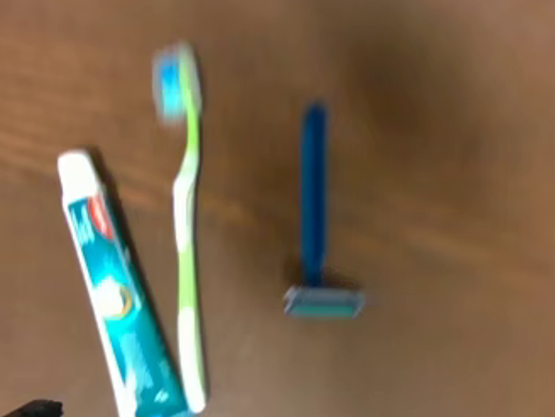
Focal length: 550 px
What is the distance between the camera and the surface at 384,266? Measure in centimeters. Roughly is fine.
It's about 29 centimeters away.
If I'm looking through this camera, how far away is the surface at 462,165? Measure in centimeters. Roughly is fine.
30 centimeters from the camera.
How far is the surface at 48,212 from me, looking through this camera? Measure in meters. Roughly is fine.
It's about 0.30 meters away.
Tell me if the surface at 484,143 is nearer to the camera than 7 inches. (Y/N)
N
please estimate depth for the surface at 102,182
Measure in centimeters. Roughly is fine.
30 centimeters, roughly.
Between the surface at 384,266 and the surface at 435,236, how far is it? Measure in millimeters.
Best guess: 33 millimeters.
